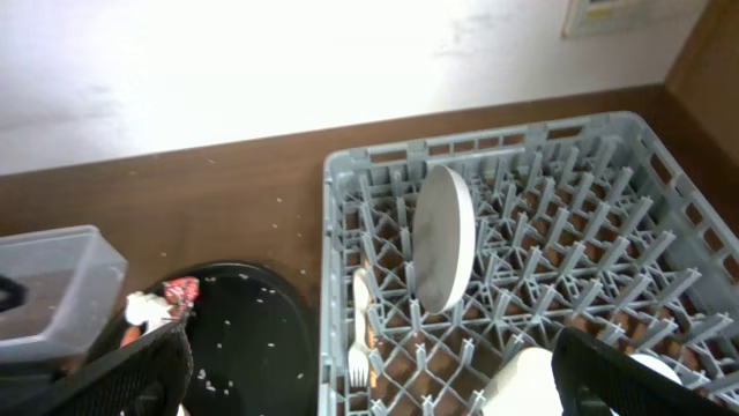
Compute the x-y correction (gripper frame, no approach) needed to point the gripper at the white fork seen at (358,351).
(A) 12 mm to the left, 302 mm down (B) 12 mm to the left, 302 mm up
(A)
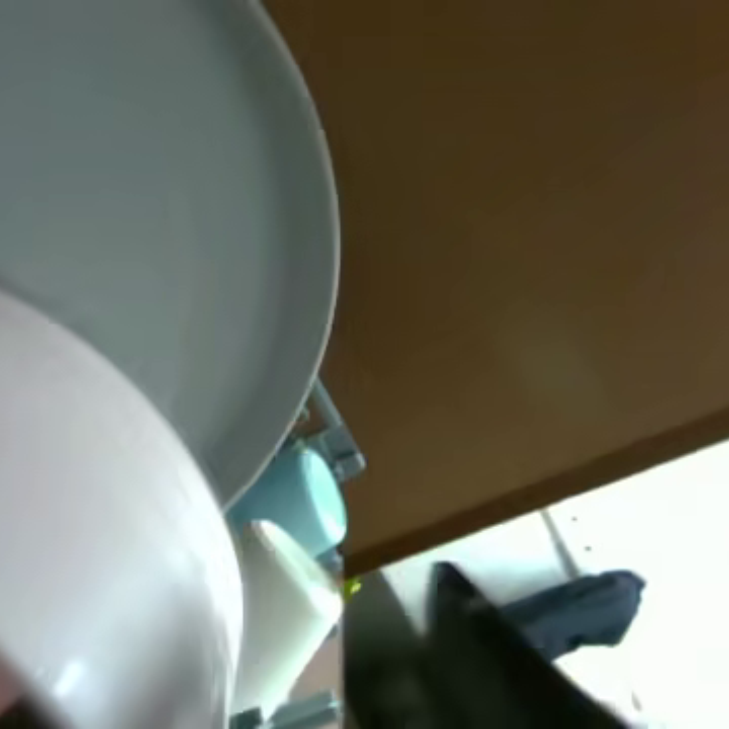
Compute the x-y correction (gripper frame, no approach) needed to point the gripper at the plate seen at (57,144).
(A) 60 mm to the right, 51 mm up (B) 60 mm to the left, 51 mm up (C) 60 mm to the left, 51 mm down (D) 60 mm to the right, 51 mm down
(B)
